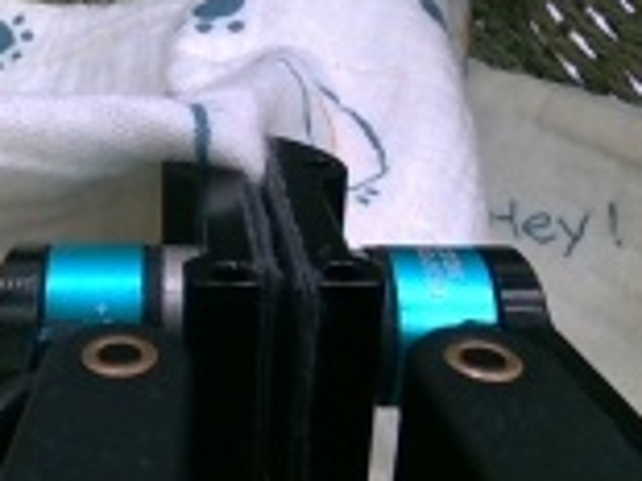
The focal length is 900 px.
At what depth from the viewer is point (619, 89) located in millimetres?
207

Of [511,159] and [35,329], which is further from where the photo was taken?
[511,159]

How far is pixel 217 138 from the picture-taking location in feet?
0.374

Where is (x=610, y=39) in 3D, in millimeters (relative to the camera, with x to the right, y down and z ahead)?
(60, -43, 201)

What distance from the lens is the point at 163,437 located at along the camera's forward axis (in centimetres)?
6.3

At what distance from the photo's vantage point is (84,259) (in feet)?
0.280

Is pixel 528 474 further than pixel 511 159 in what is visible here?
No

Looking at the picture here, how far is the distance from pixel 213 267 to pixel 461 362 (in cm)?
2.4

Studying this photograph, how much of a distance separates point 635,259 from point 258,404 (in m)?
0.134

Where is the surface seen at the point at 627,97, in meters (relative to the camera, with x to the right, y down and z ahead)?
(0.064, -0.031, 0.206)

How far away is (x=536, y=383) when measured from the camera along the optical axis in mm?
73

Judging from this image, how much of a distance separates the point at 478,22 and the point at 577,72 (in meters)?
0.031

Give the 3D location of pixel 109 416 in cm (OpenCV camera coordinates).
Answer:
(-1.5, 1.3, 6.4)

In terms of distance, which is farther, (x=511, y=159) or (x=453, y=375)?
(x=511, y=159)

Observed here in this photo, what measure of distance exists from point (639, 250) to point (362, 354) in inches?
5.13

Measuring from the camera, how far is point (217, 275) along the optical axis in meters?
0.083

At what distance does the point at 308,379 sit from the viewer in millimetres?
83

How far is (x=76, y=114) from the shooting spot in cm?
11.8

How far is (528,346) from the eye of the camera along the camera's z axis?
7.8cm

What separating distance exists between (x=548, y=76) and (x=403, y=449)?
16.6 centimetres

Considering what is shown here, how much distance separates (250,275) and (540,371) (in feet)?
0.084
